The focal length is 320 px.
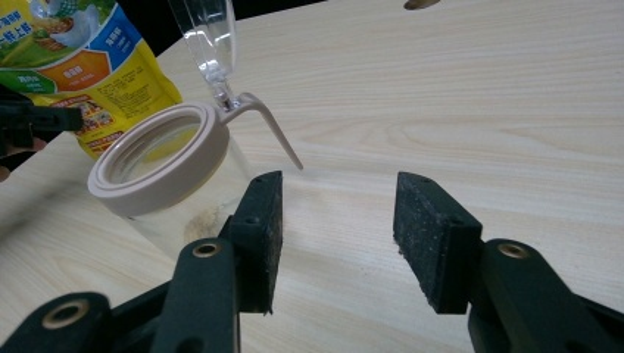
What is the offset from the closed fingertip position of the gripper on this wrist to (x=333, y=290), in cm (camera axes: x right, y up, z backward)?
(0.4, -5.7, -7.1)

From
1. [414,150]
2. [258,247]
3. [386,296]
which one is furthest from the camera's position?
[414,150]

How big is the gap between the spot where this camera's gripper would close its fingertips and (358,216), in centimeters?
10.4

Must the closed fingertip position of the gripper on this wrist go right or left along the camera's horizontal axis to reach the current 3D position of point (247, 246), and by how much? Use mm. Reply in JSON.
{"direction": "left", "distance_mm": 24}

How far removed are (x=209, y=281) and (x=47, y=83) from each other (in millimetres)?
334

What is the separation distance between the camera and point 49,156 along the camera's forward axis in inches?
19.19

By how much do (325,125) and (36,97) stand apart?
0.28 metres

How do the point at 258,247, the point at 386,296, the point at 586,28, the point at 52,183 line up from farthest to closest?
the point at 52,183, the point at 586,28, the point at 386,296, the point at 258,247

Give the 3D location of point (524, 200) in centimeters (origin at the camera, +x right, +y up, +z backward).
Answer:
(12.2, -1.3, -18.1)

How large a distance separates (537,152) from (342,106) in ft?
0.55

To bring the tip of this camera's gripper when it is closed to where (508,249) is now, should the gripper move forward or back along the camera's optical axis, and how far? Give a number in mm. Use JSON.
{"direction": "back", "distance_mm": 43}

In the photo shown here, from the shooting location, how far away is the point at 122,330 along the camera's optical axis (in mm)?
63

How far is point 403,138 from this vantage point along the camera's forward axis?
24.9cm

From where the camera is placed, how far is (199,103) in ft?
0.63

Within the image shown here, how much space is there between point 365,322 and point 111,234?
0.823 ft

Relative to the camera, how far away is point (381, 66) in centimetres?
33.5

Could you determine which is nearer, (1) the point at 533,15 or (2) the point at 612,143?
(2) the point at 612,143

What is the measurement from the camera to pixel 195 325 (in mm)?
50

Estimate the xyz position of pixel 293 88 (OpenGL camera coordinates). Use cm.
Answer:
(-2.0, 10.2, -36.7)

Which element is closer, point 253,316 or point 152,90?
point 253,316

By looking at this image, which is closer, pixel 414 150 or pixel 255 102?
pixel 255 102

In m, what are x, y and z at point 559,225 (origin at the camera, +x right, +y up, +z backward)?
(0.130, -0.025, -0.165)

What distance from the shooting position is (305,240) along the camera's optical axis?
21.4cm

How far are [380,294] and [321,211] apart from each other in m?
0.07

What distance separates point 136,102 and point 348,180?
9.03 inches

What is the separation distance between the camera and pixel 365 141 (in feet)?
0.86

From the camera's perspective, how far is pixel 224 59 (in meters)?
0.16
